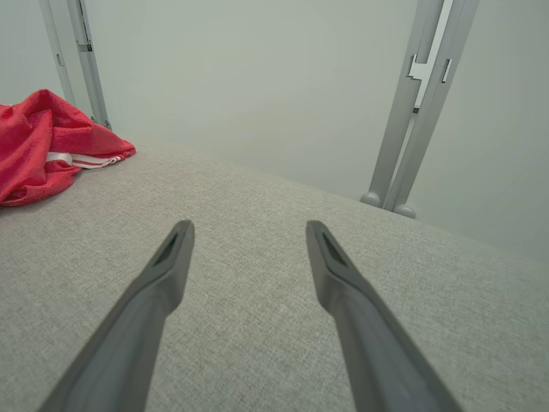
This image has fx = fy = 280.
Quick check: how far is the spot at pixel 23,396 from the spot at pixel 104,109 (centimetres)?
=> Approximately 113.4 centimetres
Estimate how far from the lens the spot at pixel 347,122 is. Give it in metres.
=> Approximately 0.599 metres
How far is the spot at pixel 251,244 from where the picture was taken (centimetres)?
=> Approximately 22.9 centimetres
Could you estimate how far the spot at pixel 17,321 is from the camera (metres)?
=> Approximately 0.150 metres
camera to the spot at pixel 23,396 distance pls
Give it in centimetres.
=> Approximately 11.9 centimetres
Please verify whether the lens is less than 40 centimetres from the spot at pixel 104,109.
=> No
